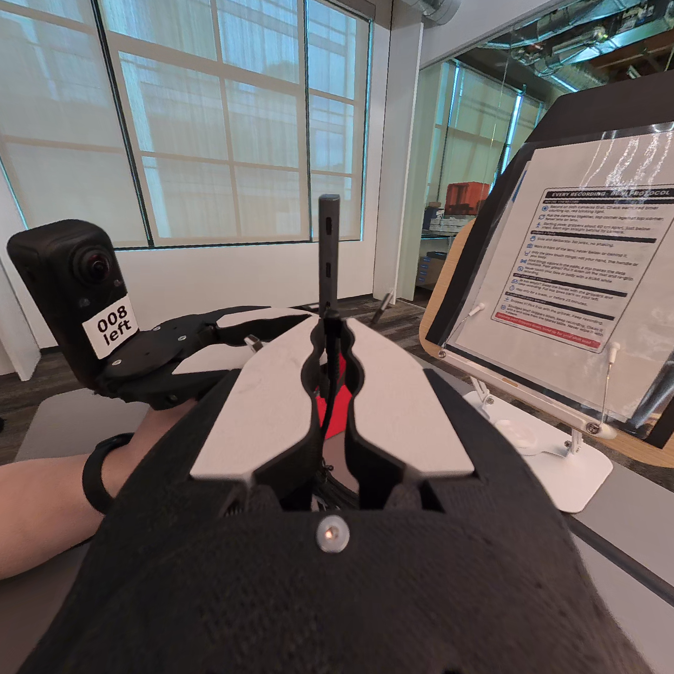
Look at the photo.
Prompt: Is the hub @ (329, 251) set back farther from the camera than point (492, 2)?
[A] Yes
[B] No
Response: [B] No

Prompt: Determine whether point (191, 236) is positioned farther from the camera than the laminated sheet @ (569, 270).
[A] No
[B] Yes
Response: [B] Yes

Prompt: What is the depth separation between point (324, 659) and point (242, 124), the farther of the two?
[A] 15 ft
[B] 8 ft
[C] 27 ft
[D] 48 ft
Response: [B] 8 ft

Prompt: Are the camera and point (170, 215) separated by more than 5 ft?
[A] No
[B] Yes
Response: [B] Yes

